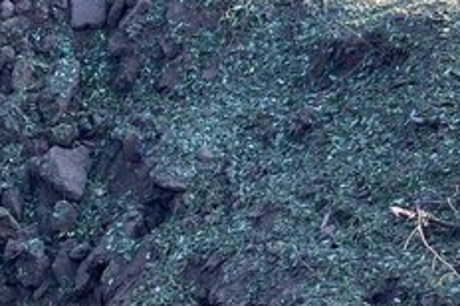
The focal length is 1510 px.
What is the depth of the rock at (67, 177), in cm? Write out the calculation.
Opposite edges: (75, 147), (75, 201)
True size ~ 25.9 cm
Size in pixels = 201 - 147 = 54 px
Distance = focal length * true size / size in pixels = 1510 * 25.9 / 54 = 724.2 cm
